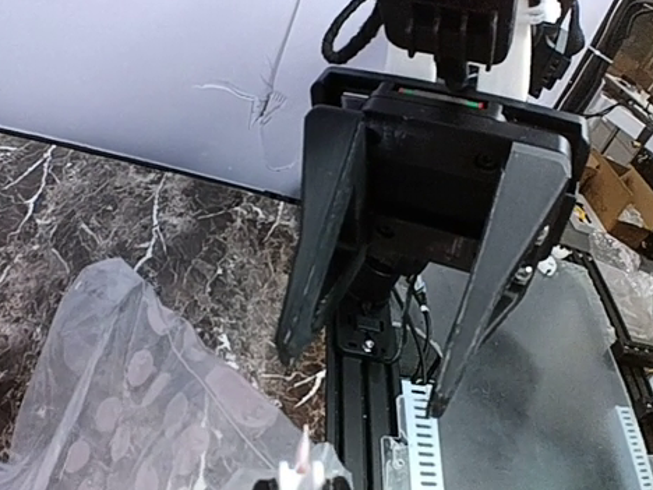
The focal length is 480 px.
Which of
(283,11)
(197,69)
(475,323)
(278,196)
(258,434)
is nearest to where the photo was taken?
(475,323)

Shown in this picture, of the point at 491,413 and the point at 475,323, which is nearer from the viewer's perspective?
the point at 475,323

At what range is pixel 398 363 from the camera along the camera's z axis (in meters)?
0.530

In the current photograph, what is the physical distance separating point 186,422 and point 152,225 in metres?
0.261

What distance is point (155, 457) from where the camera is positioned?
35.9 centimetres

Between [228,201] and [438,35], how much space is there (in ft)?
1.703

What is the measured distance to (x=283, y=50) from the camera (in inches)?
23.59

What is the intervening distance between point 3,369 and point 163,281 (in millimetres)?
200

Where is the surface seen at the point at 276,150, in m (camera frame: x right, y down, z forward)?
(-0.073, -0.141, 0.701)

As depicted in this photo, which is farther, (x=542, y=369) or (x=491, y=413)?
(x=542, y=369)

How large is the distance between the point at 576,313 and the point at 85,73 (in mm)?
859

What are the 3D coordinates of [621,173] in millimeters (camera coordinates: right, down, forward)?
(2247, -530, 3144)

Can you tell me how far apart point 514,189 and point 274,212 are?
21.00 inches

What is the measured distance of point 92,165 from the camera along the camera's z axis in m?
0.593

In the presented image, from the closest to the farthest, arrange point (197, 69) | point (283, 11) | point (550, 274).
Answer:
point (283, 11), point (197, 69), point (550, 274)

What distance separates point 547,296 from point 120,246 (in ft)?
2.108

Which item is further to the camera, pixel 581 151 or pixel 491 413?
pixel 491 413

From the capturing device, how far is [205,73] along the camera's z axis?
24.27 inches

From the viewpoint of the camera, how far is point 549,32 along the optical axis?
0.633 feet

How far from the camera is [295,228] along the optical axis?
64.2cm

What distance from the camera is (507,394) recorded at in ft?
1.806

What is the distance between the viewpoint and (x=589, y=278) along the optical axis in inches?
32.47

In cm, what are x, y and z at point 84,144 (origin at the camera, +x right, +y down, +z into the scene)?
(-38.2, -16.1, 68.1)
